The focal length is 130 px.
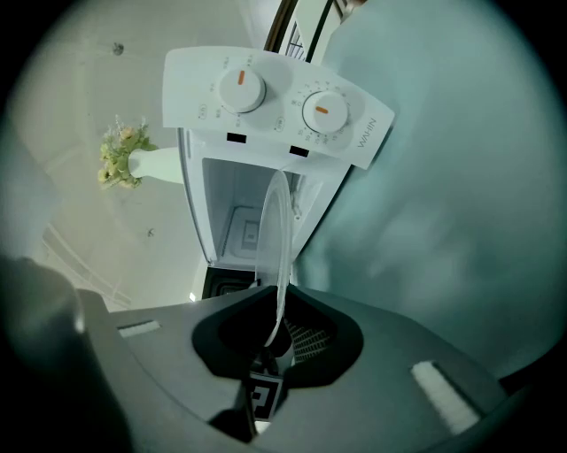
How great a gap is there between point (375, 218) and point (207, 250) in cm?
32.9

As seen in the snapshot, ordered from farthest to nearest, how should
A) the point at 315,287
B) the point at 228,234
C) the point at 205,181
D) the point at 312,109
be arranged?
1. the point at 228,234
2. the point at 315,287
3. the point at 205,181
4. the point at 312,109

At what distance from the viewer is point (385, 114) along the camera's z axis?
0.316 ft

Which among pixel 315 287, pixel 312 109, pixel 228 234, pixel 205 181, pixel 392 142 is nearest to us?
pixel 312 109

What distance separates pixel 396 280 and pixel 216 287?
357 mm

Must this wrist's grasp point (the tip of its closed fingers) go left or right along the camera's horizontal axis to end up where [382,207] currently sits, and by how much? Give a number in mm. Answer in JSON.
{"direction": "right", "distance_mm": 120}

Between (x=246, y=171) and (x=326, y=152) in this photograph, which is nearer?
(x=326, y=152)

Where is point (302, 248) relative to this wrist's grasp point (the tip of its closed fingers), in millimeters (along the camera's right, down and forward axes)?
(54, 14, 229)

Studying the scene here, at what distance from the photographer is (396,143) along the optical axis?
0.111 meters

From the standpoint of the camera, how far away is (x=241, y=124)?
0.342ft

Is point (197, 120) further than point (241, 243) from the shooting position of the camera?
No

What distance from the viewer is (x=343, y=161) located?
6.46 inches

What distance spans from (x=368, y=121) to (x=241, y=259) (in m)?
0.384

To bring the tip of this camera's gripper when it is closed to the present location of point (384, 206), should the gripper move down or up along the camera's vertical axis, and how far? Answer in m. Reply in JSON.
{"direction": "up", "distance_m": 0.070}

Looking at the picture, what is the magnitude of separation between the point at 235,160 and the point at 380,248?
20.4 centimetres

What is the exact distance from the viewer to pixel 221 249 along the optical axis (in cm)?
34.5

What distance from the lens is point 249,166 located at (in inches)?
15.85

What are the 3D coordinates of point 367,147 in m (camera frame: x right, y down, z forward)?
(0.093, -0.084, 0.124)

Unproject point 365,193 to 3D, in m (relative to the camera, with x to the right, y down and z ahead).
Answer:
(0.109, -0.038, 0.161)

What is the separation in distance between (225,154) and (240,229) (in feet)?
1.075

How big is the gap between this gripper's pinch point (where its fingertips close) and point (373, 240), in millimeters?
123

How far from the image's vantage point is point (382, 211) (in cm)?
13.3

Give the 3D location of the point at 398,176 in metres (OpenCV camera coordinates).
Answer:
(0.121, -0.048, 0.113)

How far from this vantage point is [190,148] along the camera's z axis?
0.440 feet

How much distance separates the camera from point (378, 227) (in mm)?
136

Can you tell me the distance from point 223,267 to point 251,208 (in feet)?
0.840

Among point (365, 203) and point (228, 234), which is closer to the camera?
point (365, 203)
